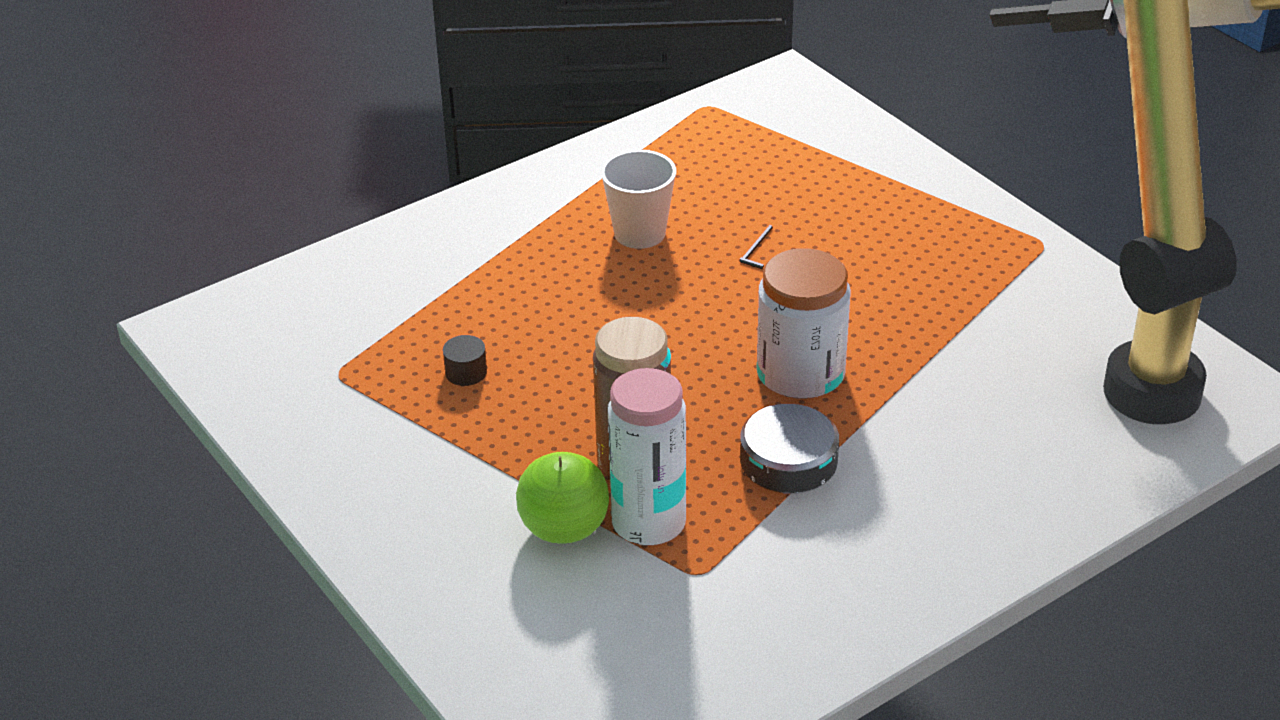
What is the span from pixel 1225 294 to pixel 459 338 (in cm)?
146.3

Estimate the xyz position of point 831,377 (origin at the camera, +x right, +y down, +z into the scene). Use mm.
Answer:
(172, 16, 1782)

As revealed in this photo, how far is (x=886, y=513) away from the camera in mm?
1682

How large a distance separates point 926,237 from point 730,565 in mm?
494

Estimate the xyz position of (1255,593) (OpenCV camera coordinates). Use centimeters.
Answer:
(75.2, 28.5, 242.5)

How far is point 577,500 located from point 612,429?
2.79 inches

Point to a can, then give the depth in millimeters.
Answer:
[789, 448], 1692 millimeters

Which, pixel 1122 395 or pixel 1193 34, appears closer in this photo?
pixel 1122 395

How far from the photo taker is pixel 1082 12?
5.728 feet

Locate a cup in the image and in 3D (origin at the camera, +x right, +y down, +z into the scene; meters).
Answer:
(639, 196), at (0.000, -0.158, 1.918)

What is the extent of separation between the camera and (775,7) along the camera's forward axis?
2.837 metres

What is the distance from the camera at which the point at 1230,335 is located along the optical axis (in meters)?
2.804

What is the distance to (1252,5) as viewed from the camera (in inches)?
66.36

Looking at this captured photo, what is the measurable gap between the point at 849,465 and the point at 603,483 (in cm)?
23.1

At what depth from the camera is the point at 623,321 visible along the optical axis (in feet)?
5.451

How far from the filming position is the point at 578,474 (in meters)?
1.623

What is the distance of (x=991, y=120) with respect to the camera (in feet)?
10.607

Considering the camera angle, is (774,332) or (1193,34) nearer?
(774,332)

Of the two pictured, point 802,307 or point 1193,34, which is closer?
point 802,307
